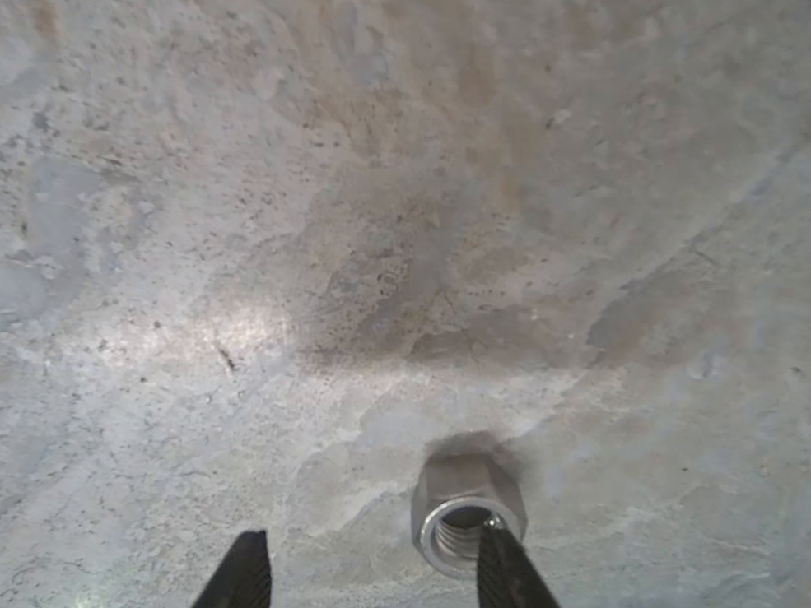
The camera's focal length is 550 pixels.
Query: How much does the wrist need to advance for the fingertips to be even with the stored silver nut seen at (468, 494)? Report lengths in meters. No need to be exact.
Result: 0.03
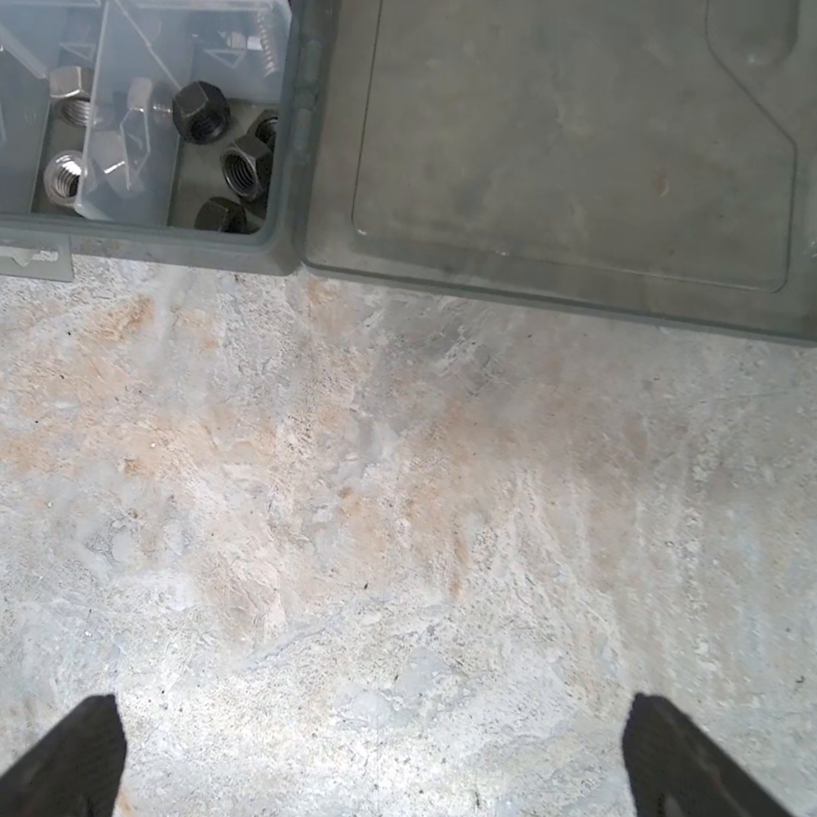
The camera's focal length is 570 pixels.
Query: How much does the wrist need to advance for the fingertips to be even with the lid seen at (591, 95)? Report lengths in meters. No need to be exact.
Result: 0.19
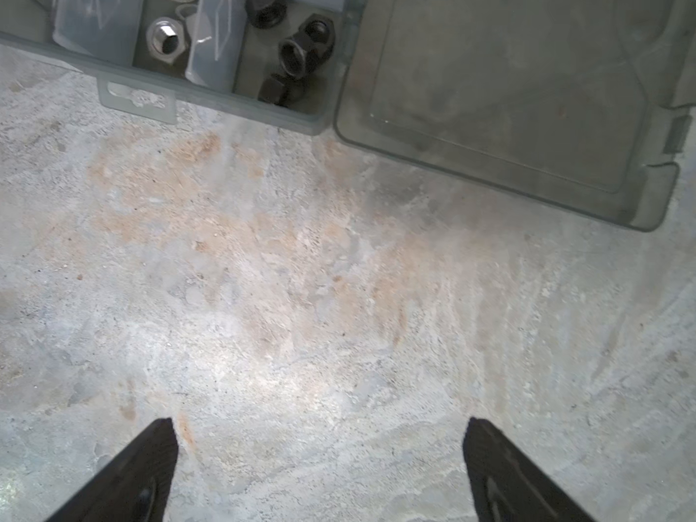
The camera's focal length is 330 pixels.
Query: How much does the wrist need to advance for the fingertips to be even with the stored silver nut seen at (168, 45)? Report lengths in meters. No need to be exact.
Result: 0.18
